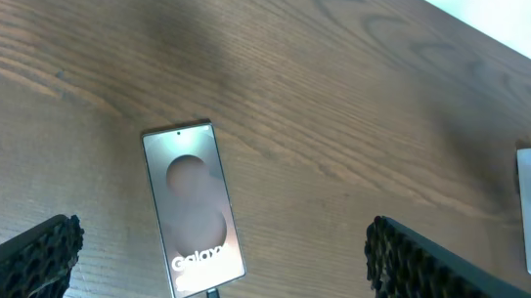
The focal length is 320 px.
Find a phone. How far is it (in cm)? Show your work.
Pixel: (186, 175)
Edges: (158, 216), (230, 202)
Size in the image = sqrt((230 - 158)**2 + (216 - 202)**2) = 73 px
Real size ~ 7.4 cm
Distance = focal length * real size / size in the image = 320 * 7.4 / 73 = 32.4 cm
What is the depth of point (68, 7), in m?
0.32
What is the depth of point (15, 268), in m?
0.07
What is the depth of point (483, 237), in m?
0.48
